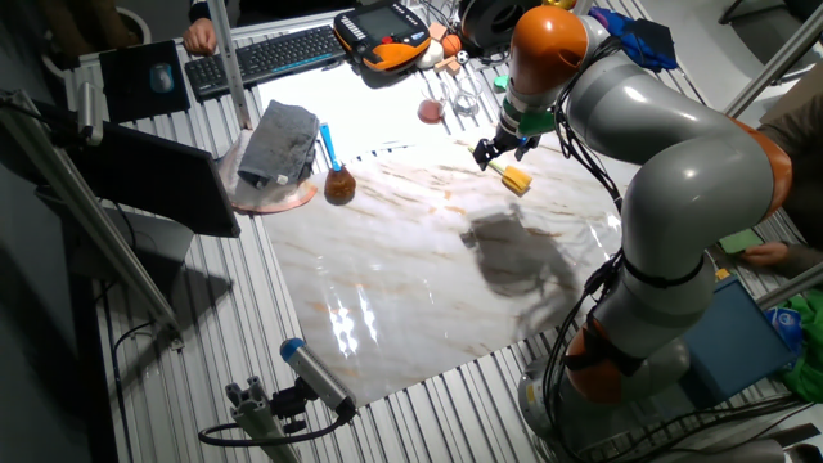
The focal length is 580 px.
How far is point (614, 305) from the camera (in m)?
0.91
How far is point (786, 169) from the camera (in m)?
0.72
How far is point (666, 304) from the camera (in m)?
0.83
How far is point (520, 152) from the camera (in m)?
1.32
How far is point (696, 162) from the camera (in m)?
0.71
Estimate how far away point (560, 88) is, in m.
1.03
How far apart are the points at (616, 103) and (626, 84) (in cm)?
3.2
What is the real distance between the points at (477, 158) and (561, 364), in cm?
48.1
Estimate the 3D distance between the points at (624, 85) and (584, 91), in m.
0.06
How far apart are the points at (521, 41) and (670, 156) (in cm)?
36.4
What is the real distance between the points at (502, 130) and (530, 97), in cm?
14.9
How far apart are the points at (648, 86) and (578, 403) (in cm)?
52.4
